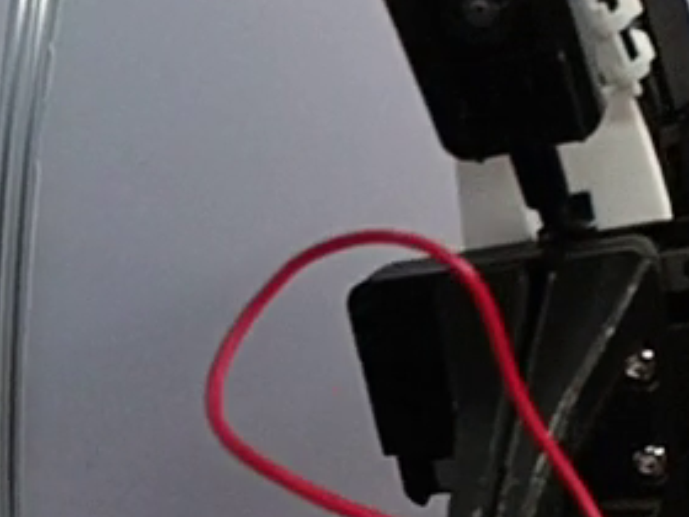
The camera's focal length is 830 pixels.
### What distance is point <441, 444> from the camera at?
19.5 centimeters.

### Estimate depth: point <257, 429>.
68.1 centimeters.

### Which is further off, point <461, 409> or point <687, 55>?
Point <687, 55>.

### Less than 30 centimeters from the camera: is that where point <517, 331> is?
Yes.

